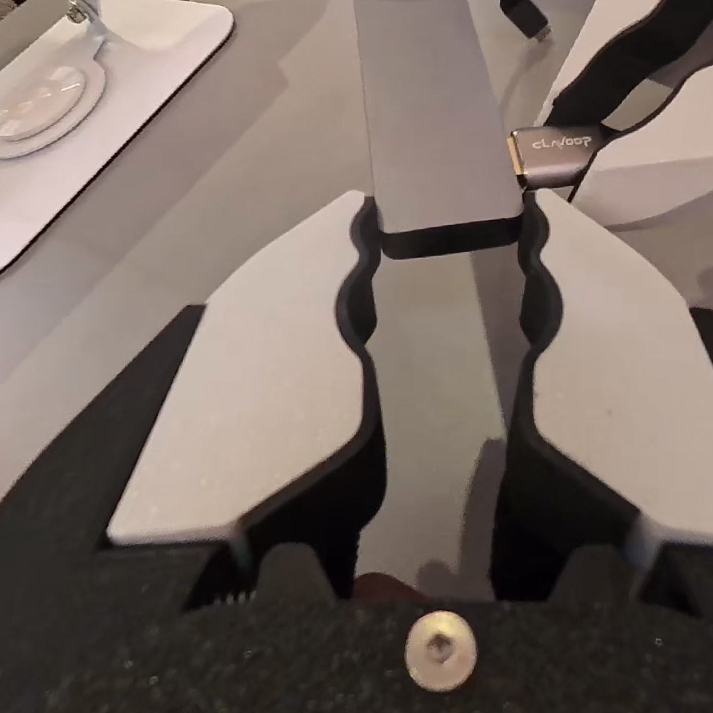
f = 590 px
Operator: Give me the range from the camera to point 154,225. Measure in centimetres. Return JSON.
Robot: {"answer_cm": 30.1}
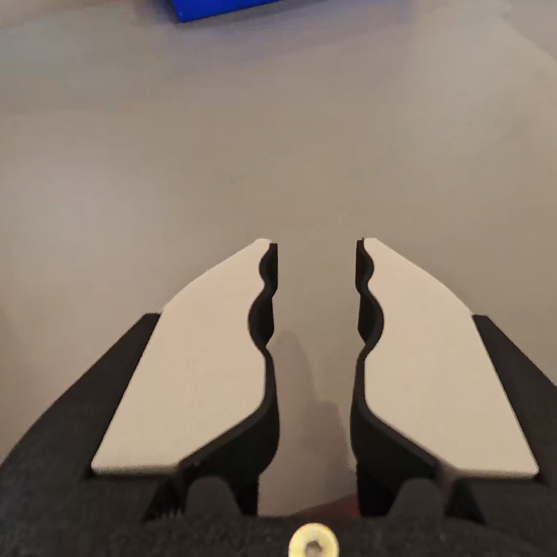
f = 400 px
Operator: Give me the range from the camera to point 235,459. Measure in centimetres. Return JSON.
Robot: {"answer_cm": 7.0}
